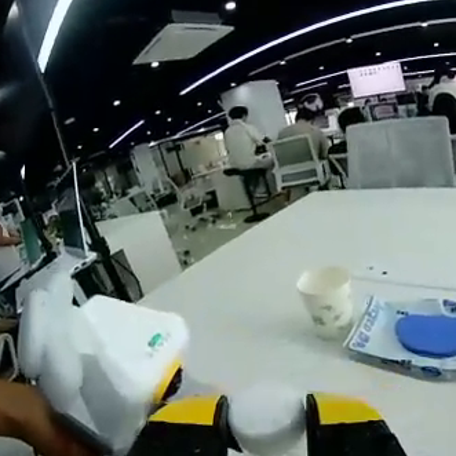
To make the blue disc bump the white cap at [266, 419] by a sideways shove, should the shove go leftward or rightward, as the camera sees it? leftward
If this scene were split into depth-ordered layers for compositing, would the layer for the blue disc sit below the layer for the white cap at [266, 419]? yes
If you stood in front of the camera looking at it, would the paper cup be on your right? no
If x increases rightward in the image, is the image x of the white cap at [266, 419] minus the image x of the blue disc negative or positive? negative
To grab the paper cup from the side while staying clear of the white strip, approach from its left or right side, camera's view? left
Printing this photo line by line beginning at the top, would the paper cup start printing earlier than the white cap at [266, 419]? yes
